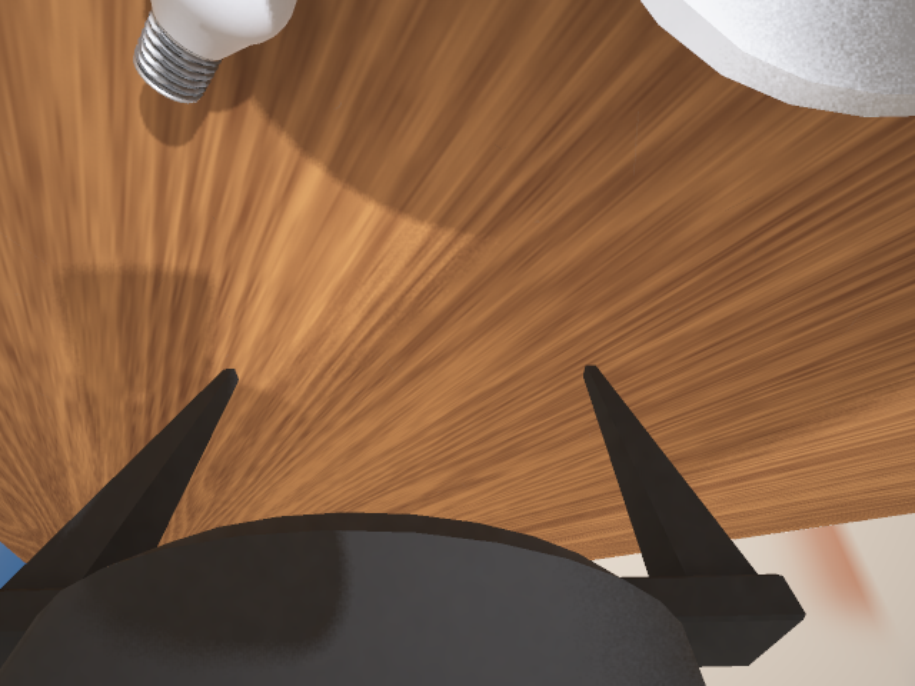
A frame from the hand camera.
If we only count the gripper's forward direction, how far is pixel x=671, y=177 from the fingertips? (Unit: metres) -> 0.050 metres
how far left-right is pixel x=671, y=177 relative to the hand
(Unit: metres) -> Right 0.079 metres
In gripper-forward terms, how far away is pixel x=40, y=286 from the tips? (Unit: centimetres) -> 7.3 centimetres
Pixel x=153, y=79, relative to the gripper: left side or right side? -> Left
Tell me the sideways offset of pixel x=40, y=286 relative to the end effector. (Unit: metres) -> Left 0.158 metres
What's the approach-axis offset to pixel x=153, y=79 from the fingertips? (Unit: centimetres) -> 2.3 centimetres
